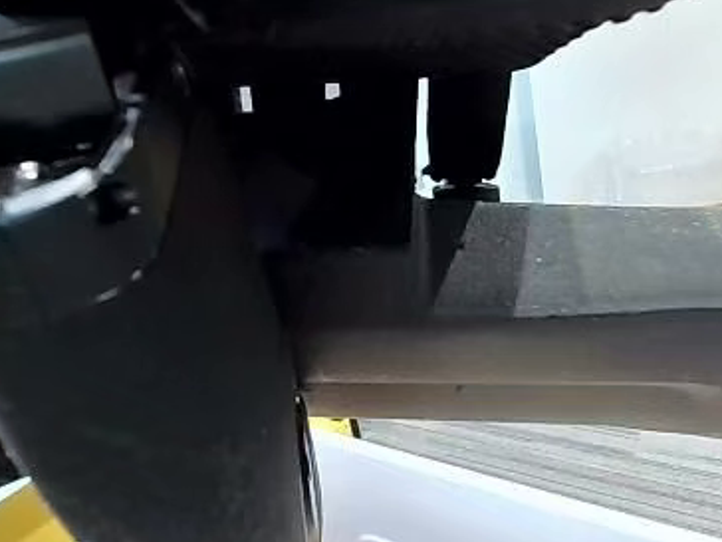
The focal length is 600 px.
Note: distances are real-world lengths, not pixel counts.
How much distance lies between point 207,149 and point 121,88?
1.3 cm

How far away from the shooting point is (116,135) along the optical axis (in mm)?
61

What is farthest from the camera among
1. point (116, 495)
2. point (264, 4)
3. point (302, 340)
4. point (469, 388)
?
point (469, 388)

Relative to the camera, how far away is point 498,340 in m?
0.105

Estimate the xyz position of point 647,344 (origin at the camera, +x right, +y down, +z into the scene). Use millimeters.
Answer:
(59, 15, 132)

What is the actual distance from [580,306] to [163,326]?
2.93 inches

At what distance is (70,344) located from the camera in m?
0.066

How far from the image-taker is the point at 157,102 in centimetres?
6.4

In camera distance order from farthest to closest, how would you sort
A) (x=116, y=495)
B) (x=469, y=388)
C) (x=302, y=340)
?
(x=469, y=388)
(x=302, y=340)
(x=116, y=495)

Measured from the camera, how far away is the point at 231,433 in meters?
0.085

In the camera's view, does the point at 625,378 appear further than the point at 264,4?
Yes

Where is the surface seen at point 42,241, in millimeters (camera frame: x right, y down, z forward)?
(-33, -3, 59)

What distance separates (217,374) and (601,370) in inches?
3.51

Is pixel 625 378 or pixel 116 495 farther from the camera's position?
pixel 625 378

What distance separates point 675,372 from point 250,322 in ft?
0.329

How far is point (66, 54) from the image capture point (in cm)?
5.8

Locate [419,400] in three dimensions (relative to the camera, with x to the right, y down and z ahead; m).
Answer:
(0.012, 0.028, 0.134)

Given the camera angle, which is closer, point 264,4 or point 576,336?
point 264,4

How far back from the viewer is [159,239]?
0.066 metres

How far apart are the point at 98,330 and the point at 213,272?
0.050 ft

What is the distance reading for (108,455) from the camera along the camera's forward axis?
0.254 feet

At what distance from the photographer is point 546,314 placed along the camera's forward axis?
0.106 m
